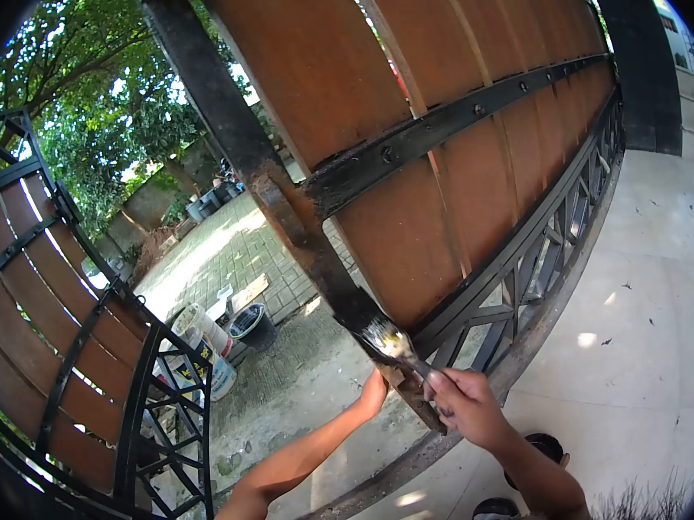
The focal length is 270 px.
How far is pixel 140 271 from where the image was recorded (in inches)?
292.85

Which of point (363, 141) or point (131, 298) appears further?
point (131, 298)

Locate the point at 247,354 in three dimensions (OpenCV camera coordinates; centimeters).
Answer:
(-62.9, 59.4, 152.7)

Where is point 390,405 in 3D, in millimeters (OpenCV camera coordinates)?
(135, 455, 743)

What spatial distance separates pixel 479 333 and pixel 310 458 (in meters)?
0.68

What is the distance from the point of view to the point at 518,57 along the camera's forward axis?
0.31 metres

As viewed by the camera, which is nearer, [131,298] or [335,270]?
[335,270]

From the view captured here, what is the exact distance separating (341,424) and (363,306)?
253 millimetres

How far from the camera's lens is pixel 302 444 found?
0.35 meters

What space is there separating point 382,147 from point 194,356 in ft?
4.54

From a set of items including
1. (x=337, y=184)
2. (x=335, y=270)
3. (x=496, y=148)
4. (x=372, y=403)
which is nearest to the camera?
(x=337, y=184)

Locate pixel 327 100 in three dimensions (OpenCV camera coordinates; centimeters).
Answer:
(-1.9, -15.2, 22.2)

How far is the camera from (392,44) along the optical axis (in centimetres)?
23.1

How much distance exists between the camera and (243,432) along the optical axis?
96.6 centimetres

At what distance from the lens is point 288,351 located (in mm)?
1338

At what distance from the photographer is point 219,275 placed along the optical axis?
2.90 metres

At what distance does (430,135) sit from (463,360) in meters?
0.70

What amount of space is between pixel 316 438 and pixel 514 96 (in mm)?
663

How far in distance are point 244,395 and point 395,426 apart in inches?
35.65

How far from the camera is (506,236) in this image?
1.459ft

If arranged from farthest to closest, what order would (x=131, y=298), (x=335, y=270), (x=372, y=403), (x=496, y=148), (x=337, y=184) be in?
(x=131, y=298)
(x=372, y=403)
(x=496, y=148)
(x=335, y=270)
(x=337, y=184)

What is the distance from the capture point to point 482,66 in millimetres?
290
